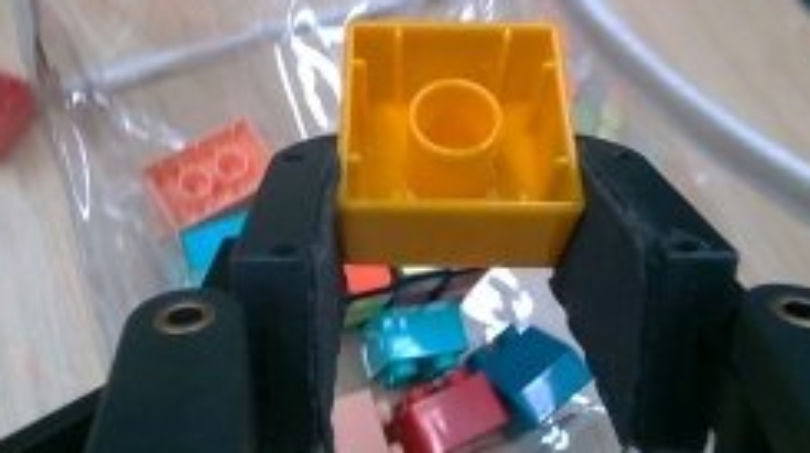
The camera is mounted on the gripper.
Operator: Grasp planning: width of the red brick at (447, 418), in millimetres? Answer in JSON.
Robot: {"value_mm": 24}
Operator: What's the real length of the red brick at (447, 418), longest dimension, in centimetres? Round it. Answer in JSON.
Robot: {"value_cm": 4}
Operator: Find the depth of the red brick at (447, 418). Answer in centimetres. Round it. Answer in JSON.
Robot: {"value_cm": 24}
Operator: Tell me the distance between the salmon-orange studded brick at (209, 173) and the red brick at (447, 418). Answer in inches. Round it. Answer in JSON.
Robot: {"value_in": 5}
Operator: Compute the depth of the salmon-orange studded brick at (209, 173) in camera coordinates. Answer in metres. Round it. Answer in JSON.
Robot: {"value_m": 0.28}
